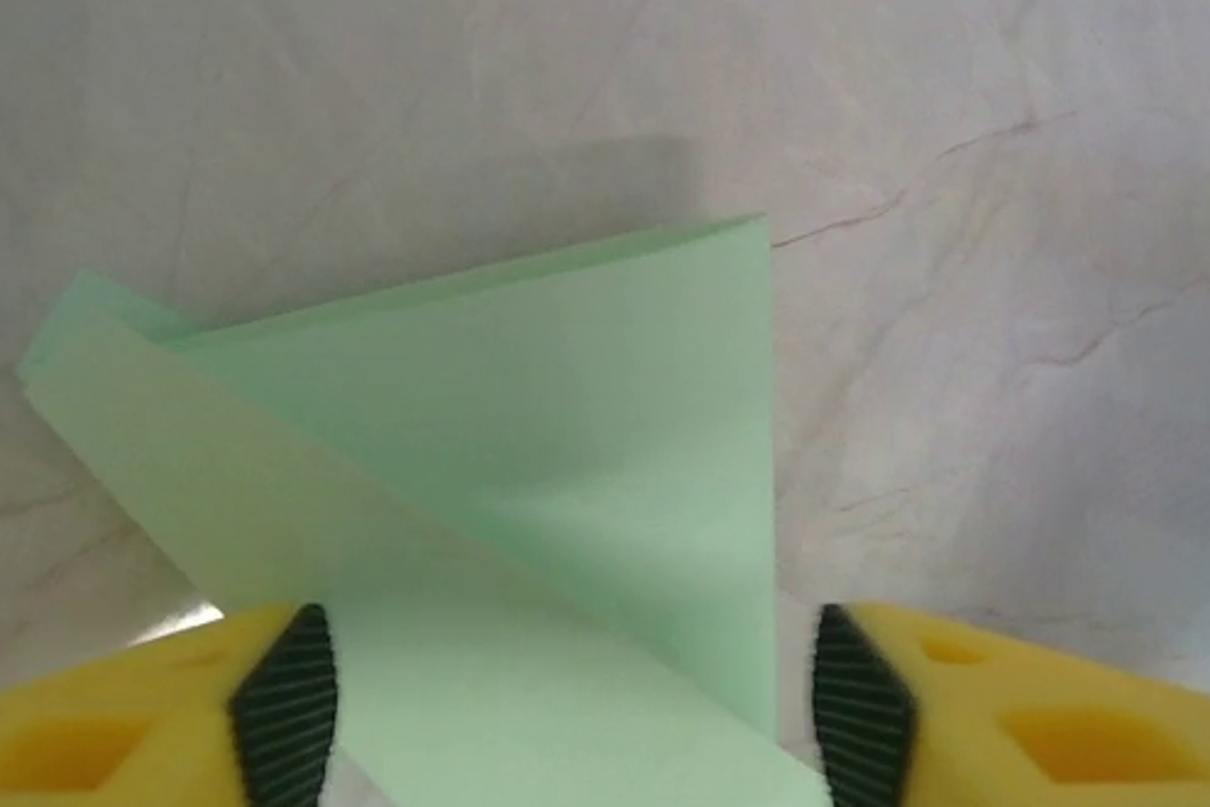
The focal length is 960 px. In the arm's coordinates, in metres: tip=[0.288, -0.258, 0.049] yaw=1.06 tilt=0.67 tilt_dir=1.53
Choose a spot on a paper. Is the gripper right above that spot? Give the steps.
Paper: pixel (536, 744)
Going straight down, the gripper lands at: (470, 576)
Error right in the picture ≈ 0.010 m
Error up in the picture ≈ -0.026 m
Picture right, in the arm's axes = (cos(yaw), sin(yaw)) = (cos(1.06), sin(1.06)) = (0.489, 0.872)
Picture up, in the arm's axes = (-sin(yaw), cos(yaw)) = (-0.872, 0.489)
Move = error right × picture right + error up × picture up = 0.010 × (0.489, 0.872) + (-0.026) × (-0.872, 0.489) = (0.028, -0.004) m
New position = tip + move = (0.288, -0.258) + (0.028, -0.004) = (0.316, -0.262) m
Distance to move = √(0.028² + (-0.004)²) = 0.028 m
Lined up (within 0.02 m)? 0.028 ≥ 0.02, so no
